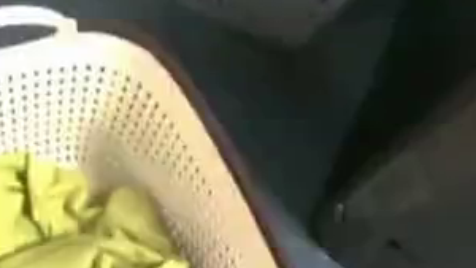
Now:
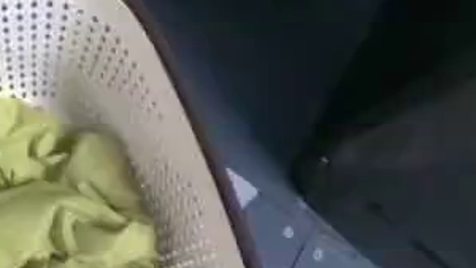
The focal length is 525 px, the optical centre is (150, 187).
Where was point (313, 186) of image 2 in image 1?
[331, 236]
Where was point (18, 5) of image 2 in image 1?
[61, 69]
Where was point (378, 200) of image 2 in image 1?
[396, 237]
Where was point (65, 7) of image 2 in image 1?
[102, 69]
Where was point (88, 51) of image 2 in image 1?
[119, 111]
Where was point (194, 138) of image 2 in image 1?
[225, 168]
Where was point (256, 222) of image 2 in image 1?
out of view
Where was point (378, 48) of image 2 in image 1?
[375, 112]
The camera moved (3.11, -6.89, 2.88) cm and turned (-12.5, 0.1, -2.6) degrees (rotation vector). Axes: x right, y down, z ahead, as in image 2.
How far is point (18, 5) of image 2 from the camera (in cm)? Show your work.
Same point in image 1: (61, 69)
Lens distortion: small
With the camera's turn undone = (61, 69) rotated by (12.5, -0.1, 2.6) degrees = (62, -64)
Shift in y = -64 − 5 = -69 px
Pixels from centre = -64 − 187 = -251 px
Depth = (focal length × move down − pixels from centre × move ahead) / shift = (525 × (-6.89) − (-251) × 2.88) / (-69) = (-3617.25 − (-722.88)) / (-69) = -2894.37 / (-69) = 41.9 cm
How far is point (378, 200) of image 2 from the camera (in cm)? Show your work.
Same point in image 1: (396, 237)
Lens distortion: small
With the camera's turn undone = (396, 237) rotated by (12.5, -0.1, 2.6) degrees = (395, 133)
Shift in y = 133 − 200 = -67 px
Pixels from centre = 133 − 187 = -54 px
Depth = (focal length × move down − pixels from centre × move ahead) / shift = (525 × (-6.89) − (-54) × 2.88) / (-67) = (-3617.25 − (-155.52)) / (-67) = -3461.73 / (-67) = 51.7 cm
